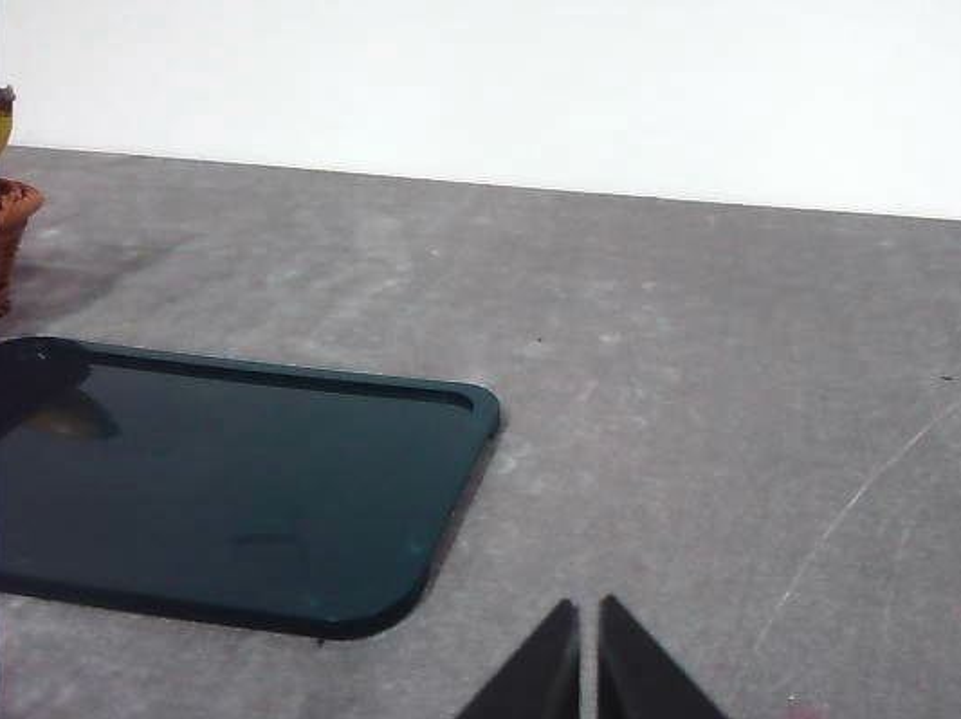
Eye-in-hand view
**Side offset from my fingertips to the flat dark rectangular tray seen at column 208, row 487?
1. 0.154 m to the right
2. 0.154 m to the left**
2

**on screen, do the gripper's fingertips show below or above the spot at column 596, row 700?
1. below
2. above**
2

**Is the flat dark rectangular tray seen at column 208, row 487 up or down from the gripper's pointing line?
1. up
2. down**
2

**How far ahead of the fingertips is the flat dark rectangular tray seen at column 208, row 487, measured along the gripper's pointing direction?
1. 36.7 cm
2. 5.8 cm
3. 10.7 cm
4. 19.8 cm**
4

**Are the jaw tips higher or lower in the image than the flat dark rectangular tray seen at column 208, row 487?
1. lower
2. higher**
1

